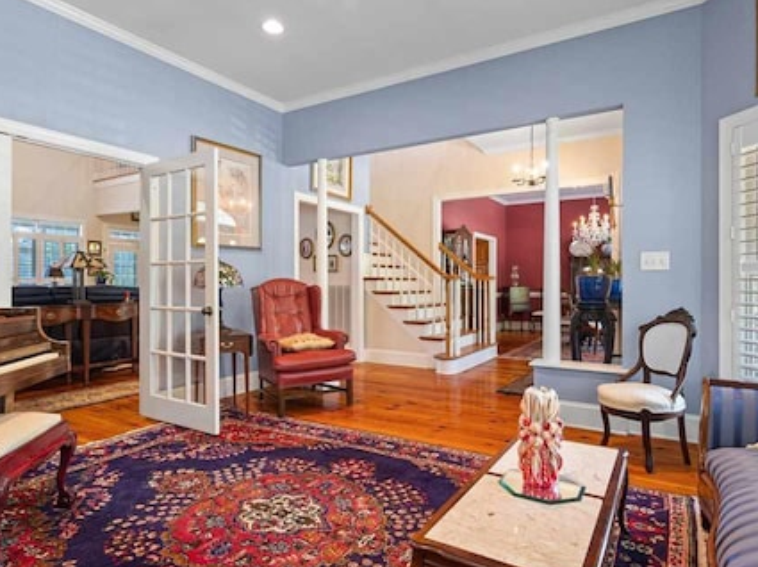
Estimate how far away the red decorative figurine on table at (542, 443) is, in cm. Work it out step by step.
Endpoints: (539, 387), (539, 497)
Actual span ≈ 35.1 cm
Span in pixels = 497 − 387 = 110 px
Focal length ≈ 460 px
Depth = focal length × actual span ÷ span in pixels = 460 × 35.1 ÷ 110 = 146.8 cm
